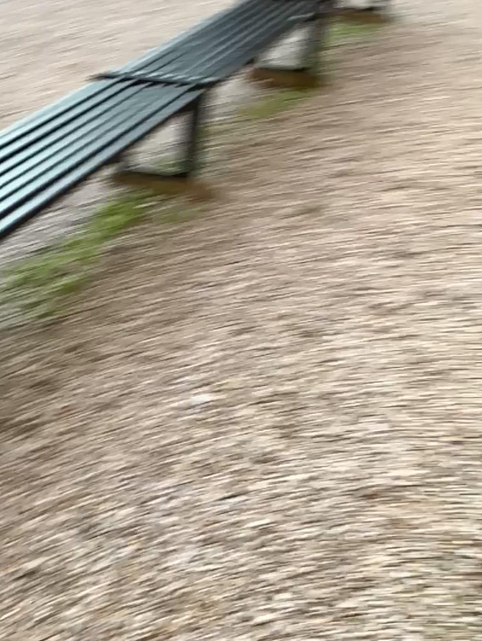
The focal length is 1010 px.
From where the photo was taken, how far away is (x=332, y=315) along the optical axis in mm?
3400

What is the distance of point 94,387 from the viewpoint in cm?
298

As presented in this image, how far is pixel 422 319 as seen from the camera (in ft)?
11.1

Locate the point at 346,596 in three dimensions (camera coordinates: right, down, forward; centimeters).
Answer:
(23, 61, 223)

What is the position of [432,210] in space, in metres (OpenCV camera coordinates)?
(0.80, -0.46, 4.23)

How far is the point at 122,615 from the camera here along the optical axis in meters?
2.15

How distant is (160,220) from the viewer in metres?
4.14

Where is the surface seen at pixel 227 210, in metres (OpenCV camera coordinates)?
(-0.06, -0.46, 4.24)

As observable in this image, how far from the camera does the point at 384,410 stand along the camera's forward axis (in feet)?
9.47

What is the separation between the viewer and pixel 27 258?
12.5ft

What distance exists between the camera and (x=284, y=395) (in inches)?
116

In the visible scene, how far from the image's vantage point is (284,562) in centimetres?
232
